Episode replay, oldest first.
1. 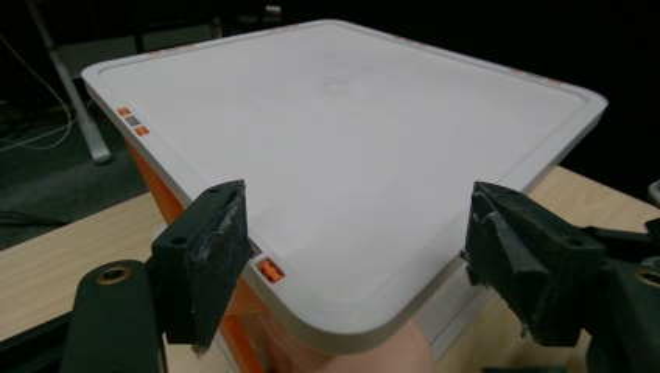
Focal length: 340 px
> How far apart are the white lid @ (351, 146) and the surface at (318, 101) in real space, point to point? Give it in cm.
~5.3 cm
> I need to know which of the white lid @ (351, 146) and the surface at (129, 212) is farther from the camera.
the surface at (129, 212)
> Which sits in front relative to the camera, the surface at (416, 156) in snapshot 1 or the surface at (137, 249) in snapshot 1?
the surface at (416, 156) in snapshot 1
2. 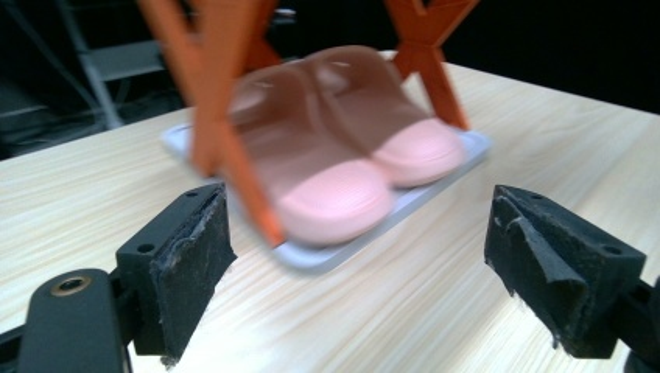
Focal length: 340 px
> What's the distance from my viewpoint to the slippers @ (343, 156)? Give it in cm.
~26.1 cm
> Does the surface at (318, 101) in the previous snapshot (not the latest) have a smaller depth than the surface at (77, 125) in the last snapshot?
yes
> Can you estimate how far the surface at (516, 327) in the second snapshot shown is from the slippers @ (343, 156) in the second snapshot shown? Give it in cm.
~15.7 cm
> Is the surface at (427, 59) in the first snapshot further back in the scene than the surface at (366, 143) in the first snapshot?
yes
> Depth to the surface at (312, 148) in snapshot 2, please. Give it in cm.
~27.5 cm
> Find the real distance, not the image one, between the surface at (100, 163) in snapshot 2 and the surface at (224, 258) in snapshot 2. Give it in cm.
~32.1 cm
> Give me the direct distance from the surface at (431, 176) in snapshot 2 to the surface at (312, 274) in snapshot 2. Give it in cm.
~12.1 cm
